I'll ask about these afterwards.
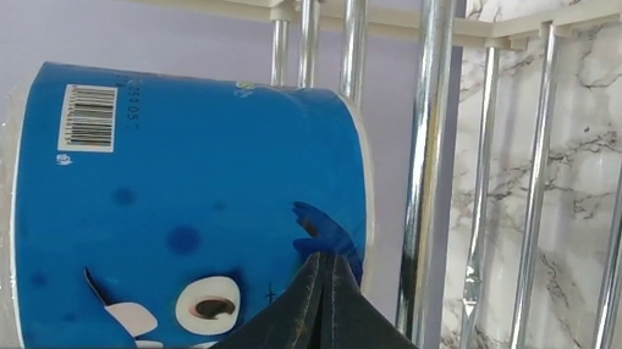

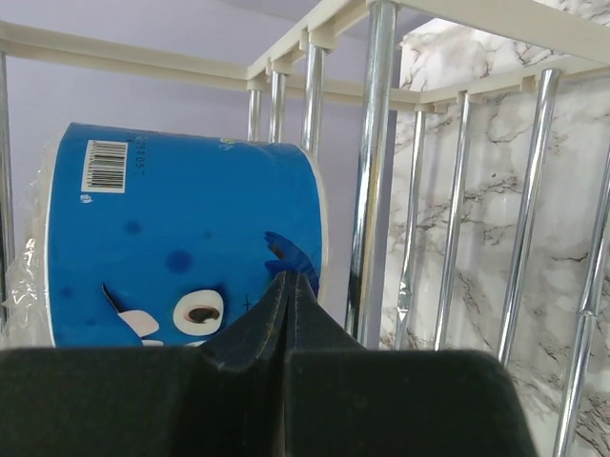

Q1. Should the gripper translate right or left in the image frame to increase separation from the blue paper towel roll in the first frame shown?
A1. Right.

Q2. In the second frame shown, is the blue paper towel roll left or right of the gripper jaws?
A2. Left.

